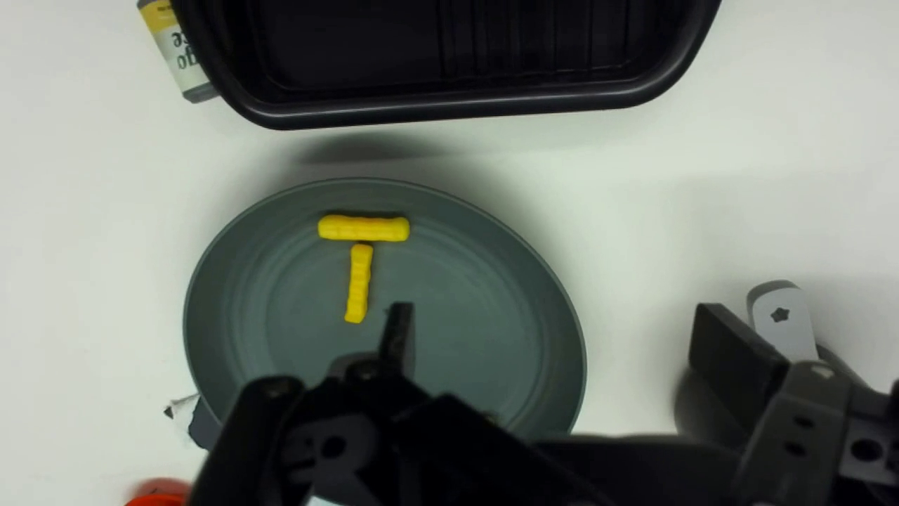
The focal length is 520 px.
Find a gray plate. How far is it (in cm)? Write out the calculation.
Location: (497, 329)
Opposite edges: (188, 292), (575, 315)
Span in the image = sqrt((575 - 188)^2 + (315 - 292)^2) = 388 px
Actual span ≈ 22.9 cm
Distance = focal length * actual span / span in the image = 520 * 22.9 / 388 = 30.7 cm
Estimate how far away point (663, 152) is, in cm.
28.3
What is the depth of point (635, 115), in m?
0.277
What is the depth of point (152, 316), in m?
0.367
